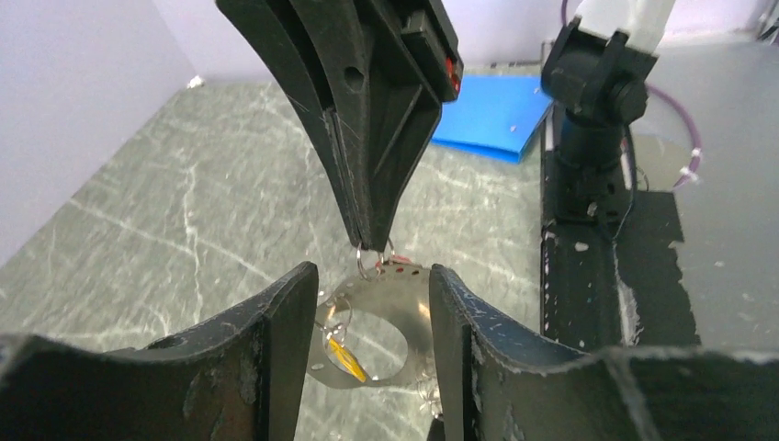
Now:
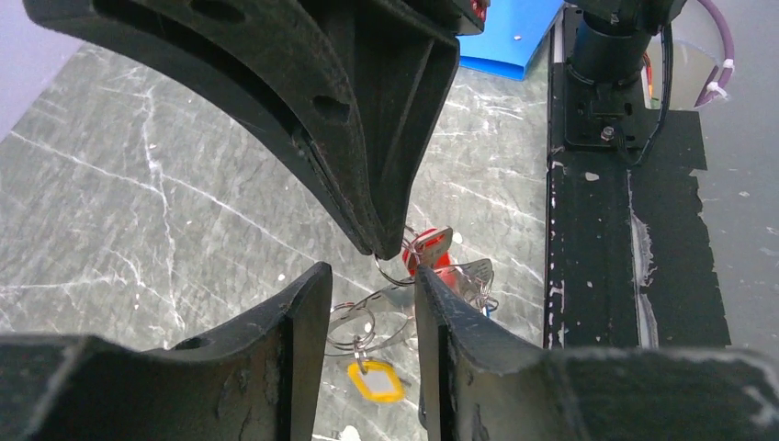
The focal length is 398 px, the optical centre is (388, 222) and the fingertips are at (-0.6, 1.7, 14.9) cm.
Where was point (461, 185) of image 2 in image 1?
[463, 252]
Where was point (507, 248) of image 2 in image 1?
[505, 309]
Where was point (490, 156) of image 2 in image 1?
[489, 228]
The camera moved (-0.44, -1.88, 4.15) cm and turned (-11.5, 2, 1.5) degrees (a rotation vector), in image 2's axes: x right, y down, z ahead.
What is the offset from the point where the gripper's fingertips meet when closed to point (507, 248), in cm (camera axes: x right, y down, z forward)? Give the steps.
Match in image 1: (505, 309)
Lens distortion: small
Corrected for the turn = (505, 309) rotated by (11.5, -2, -1.5) degrees = (489, 225)
Disparity in y = 225 - 248 = -23 px
Pixels from centre = 225 - 222 = 3 px
Depth = (focal length * move down - pixels from centre * move ahead) / disparity = (398 * (-1.88) - 3 * 4.15) / (-23) = (-748.24 - 12.45) / (-23) = -760.69 / (-23) = 33.1 cm
Right of the camera = (x - centre x) * depth / focal length = (507 - 388) * 33.1 / 398 = 9.9 cm
Down from the camera = (y - centre y) * depth / focal length = (248 - 222) * 33.1 / 398 = 2.2 cm
Offset = (right, down, depth) - fingertips = (9.9, 2.2, 33.1) - (-0.6, 1.7, 14.9) = (10.5, 0.5, 18.2) cm
Between the fingers? no
